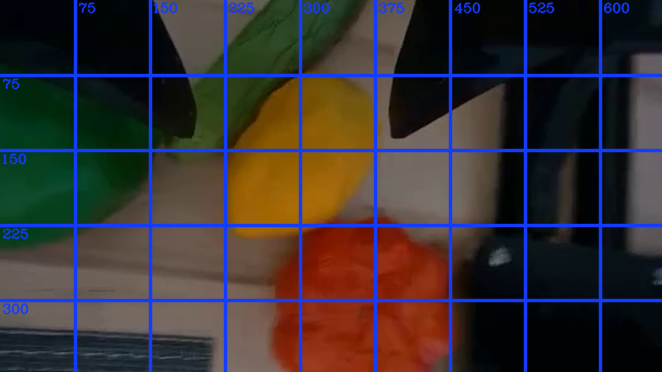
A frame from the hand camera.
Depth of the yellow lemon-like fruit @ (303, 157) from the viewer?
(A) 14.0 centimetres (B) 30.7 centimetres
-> A
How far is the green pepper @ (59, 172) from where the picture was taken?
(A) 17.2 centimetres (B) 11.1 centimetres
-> B
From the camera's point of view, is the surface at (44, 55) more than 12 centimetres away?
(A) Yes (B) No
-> B
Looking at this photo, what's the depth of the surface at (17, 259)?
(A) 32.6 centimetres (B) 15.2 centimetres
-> B
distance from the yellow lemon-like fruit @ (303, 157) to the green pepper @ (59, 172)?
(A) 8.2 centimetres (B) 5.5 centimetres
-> A
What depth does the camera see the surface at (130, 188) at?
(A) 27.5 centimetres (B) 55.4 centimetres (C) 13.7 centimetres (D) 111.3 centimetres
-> C
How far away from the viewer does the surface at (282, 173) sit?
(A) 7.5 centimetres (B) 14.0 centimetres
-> B
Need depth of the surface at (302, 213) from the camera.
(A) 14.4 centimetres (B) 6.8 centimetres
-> A
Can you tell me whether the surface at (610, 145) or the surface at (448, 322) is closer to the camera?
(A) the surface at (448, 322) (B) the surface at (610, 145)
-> A
